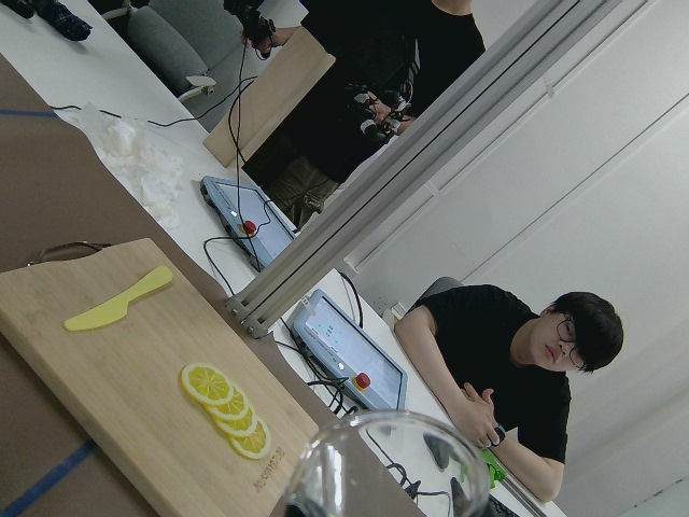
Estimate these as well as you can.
pixel (418, 248) range from camera (centimetres):
255.8
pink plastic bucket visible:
No
pixel (171, 185)-the cutting board near (120, 376) closer to camera:
cutting board near (120, 376)
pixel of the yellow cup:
Not in view
